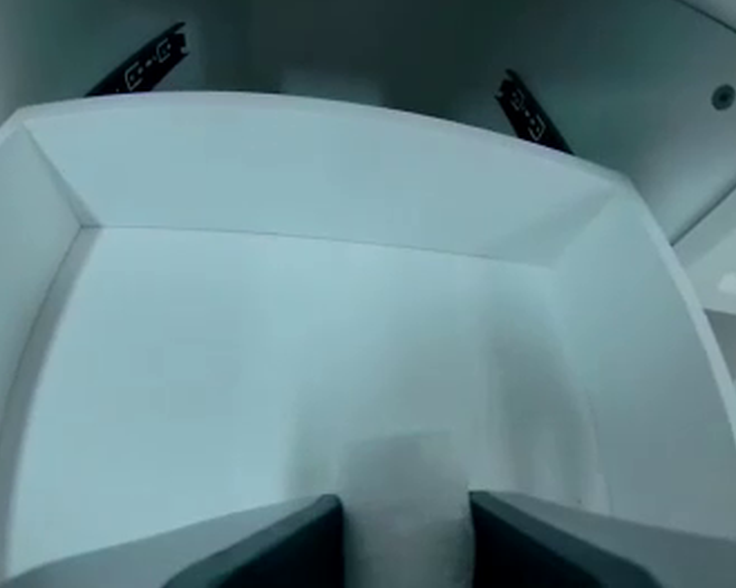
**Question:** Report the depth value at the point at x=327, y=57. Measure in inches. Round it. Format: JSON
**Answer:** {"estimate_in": 11}

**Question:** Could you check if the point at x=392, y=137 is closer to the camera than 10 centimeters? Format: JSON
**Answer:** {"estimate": false}

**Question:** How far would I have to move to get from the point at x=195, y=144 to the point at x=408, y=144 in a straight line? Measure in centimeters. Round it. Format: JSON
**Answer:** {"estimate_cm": 10}

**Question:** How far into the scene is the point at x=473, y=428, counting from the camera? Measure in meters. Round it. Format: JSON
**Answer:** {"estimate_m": 0.15}

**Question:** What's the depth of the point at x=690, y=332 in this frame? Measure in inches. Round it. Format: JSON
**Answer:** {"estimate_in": 4}

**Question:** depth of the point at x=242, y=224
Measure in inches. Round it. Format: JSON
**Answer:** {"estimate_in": 7}

